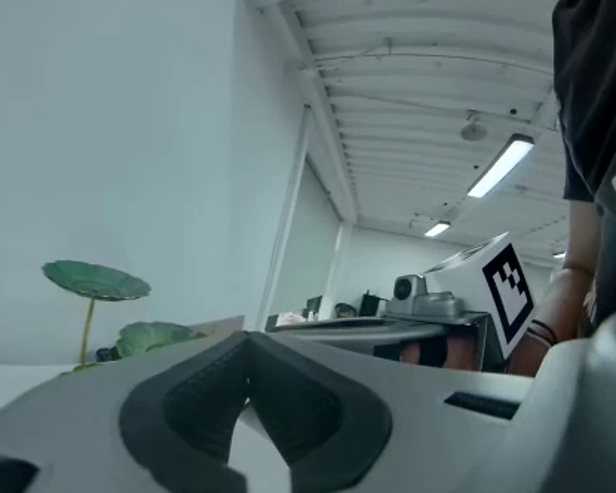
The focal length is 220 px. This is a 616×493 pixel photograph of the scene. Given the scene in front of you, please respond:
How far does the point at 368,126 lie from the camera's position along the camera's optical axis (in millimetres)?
2209

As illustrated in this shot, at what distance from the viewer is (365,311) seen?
5136mm

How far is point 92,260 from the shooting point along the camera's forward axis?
0.448m

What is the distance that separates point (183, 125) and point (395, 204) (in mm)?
4146

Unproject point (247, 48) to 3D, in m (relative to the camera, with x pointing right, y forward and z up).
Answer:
(-0.251, 0.871, 1.018)

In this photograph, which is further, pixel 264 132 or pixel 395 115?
pixel 395 115

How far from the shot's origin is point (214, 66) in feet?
2.325

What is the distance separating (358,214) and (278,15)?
4.627m

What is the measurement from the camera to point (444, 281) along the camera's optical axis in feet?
0.563

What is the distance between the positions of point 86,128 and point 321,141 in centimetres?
220.4

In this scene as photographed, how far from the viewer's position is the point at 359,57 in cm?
132.5

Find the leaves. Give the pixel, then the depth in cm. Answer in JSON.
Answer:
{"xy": [95, 279], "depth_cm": 27.2}

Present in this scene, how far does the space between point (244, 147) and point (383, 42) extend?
1.254 m

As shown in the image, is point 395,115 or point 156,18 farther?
point 395,115

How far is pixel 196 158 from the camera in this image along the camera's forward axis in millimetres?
756

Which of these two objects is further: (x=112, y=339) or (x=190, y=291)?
(x=190, y=291)

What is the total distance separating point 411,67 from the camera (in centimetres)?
136.7

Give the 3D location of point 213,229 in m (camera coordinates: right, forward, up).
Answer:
(-0.423, 0.944, 0.073)
